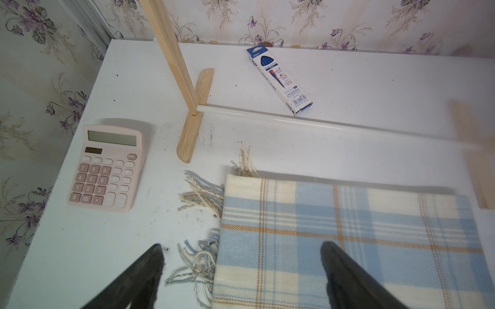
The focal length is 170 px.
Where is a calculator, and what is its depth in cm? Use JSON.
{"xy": [110, 162], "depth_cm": 33.0}
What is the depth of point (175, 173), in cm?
34.8
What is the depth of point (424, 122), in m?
0.389
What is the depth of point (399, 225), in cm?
30.1
